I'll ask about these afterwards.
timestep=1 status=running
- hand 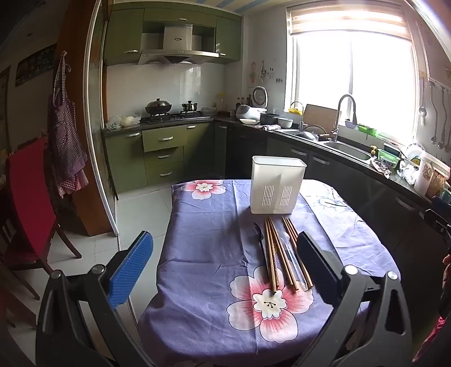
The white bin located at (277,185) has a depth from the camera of 46.0 cm.
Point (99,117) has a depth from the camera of 132.3 cm.
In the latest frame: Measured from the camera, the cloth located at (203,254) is 37.1 cm away.
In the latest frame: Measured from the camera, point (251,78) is 201.8 cm away.
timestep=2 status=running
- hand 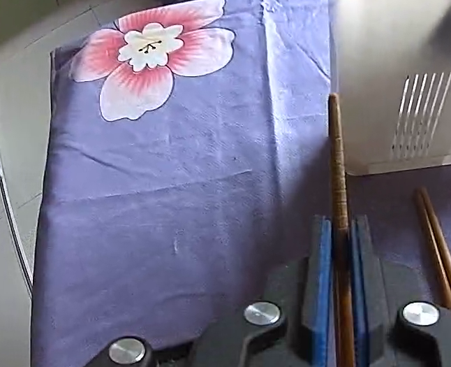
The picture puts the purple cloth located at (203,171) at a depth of 30.2 cm.
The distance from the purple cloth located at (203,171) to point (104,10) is 166.5 cm.
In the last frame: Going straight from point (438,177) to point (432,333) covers 21.6 cm.
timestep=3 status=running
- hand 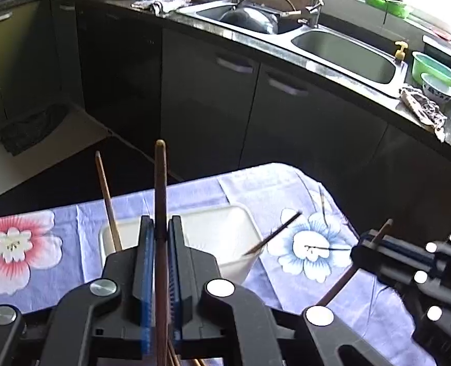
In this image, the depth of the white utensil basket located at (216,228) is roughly 30.8 cm.
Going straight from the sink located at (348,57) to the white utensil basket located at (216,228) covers 107.2 cm.
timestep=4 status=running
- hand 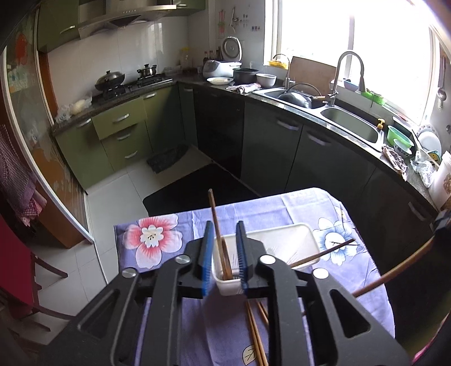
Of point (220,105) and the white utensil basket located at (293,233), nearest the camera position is the white utensil basket located at (293,233).
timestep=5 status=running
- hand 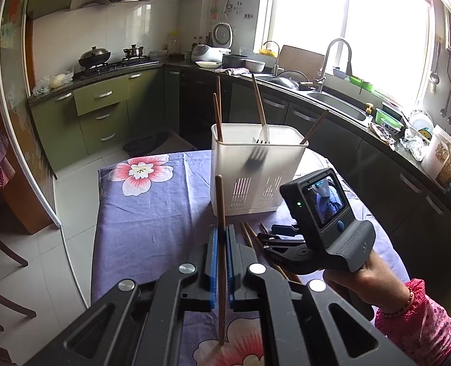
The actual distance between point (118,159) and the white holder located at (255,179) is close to 171.9 cm.
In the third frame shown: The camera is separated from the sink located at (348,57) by 110.7 cm.
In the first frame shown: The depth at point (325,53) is 119.0 cm.
